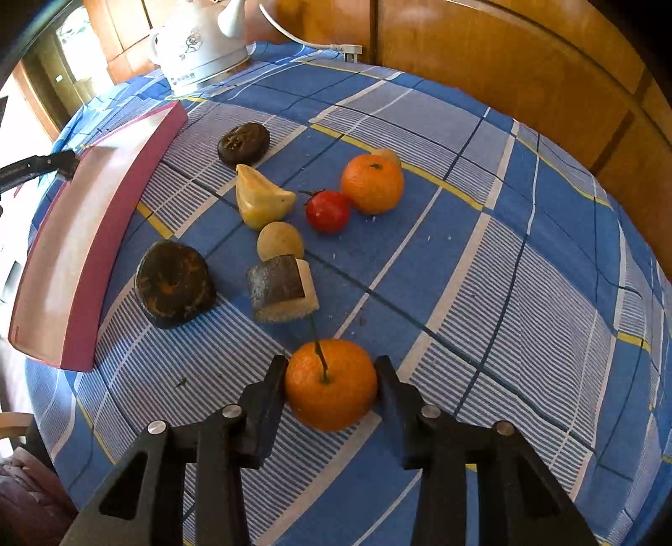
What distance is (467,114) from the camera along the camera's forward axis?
0.699 ft

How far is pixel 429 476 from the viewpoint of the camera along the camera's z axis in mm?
50

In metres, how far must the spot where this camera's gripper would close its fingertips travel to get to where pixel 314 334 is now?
0.018

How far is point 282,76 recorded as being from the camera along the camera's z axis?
0.253 metres

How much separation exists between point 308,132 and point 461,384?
227 mm

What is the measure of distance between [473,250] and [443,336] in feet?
0.211

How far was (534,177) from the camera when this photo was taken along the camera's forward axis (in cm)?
17.9

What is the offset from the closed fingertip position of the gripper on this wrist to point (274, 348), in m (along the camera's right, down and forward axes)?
(-0.031, -0.008, 0.002)

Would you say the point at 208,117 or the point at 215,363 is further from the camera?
the point at 208,117

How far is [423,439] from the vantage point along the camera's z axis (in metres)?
0.066

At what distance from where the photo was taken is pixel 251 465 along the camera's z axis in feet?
0.201

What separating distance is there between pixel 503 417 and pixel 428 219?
5.28 inches

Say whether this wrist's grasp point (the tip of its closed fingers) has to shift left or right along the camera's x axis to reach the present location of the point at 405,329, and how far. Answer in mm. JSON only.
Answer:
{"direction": "right", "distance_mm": 39}

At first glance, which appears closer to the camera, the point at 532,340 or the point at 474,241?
the point at 532,340

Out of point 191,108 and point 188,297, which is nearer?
point 188,297

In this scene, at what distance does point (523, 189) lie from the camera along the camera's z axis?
17.2 cm

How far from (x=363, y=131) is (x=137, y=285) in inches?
8.35

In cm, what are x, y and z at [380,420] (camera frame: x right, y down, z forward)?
(2.4, 6.3, 11.5)

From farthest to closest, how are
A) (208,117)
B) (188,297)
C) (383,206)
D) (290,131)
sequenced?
(208,117) → (290,131) → (383,206) → (188,297)

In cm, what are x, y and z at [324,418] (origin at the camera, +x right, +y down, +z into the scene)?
(-0.2, 4.9, 9.4)

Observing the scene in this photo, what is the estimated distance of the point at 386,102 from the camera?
219 millimetres

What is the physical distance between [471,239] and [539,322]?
75mm

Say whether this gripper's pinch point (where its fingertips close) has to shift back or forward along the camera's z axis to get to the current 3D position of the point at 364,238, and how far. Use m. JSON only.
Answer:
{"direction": "forward", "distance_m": 0.026}

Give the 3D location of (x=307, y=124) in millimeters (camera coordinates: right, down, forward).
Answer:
(-22, -157, 203)

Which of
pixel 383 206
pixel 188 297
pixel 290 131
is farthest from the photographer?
pixel 290 131

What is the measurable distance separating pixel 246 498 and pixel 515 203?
276 millimetres

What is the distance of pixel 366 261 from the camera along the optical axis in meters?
0.150
